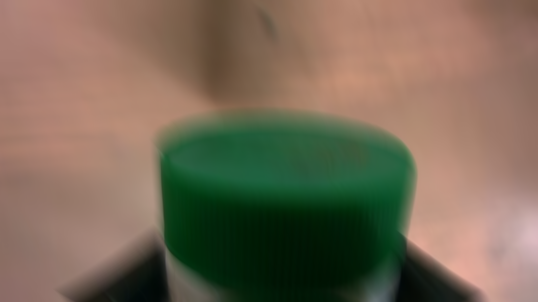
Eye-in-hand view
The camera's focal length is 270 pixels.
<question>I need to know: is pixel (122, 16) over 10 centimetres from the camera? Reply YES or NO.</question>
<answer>YES</answer>
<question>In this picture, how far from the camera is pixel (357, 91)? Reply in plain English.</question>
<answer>Approximately 25.3 centimetres.</answer>
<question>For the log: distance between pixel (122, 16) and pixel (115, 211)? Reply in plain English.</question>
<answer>Somewhere around 15.9 centimetres.</answer>
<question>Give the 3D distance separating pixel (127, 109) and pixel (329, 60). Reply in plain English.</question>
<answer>About 17.9 centimetres apart.</answer>
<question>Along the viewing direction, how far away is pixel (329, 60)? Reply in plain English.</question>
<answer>Looks like 24.6 centimetres.</answer>
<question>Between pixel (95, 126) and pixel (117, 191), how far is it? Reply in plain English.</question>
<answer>Estimated: 5.7 centimetres.</answer>
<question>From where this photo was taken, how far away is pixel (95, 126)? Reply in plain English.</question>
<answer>22.1 centimetres, roughly.</answer>
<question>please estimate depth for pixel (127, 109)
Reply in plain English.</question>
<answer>Somewhere near 22.3 centimetres.</answer>
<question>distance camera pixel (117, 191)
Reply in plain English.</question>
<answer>It's 22.9 centimetres away.</answer>
